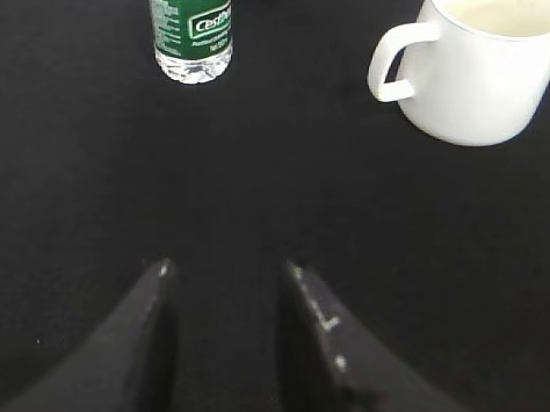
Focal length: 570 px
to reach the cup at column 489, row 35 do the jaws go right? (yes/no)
yes
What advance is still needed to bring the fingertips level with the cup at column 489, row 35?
0.222 metres
